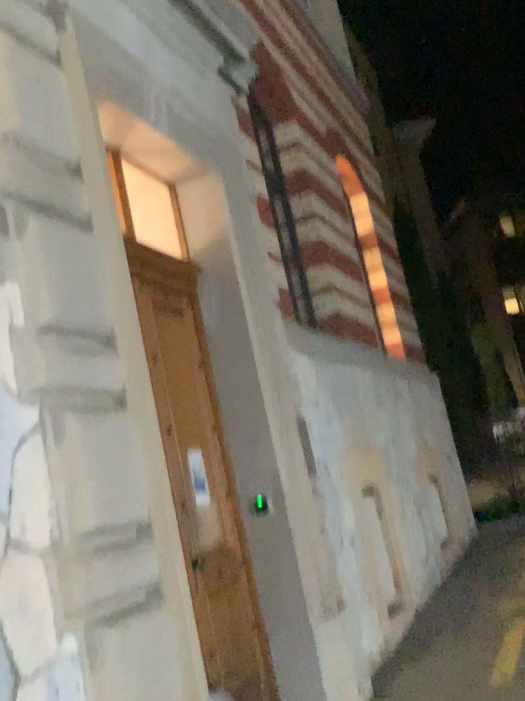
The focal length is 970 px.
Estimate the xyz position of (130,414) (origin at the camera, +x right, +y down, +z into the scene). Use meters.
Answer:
(-0.54, 0.26, 3.96)

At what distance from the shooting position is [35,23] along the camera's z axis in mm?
4082

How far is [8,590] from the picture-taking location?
3103 mm

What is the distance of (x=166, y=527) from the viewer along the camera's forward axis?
4056 millimetres

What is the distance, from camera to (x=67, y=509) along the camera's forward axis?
3503 mm

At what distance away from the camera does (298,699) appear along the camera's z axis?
5029 millimetres

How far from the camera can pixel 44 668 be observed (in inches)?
126

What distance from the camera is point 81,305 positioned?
3.90 m

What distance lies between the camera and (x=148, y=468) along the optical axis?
4.01 metres

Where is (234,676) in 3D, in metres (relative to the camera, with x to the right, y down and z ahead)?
(-0.13, 1.53, 4.67)

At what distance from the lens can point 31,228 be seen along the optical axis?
3.73 metres
